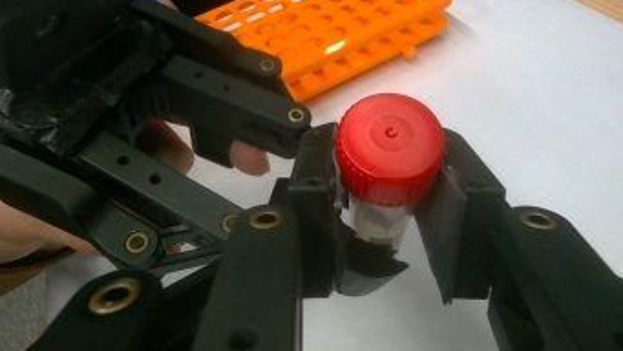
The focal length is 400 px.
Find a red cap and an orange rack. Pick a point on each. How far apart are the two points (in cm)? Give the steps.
Red cap: pixel (390, 148), depth ≈ 8.4 cm
Orange rack: pixel (346, 15), depth ≈ 33.7 cm
Gap in the image plane ≈ 10.5 cm
Depth gap = 33.7 - 8.4 = 25.3 cm
Straight-line distance = sqrt(gap in the image plane^2 + depth gap^2) = sqrt(10.5^2 + 25.3^2) = 27.4 cm
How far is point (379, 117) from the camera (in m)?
0.089
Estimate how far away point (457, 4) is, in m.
0.402
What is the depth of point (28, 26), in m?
0.100
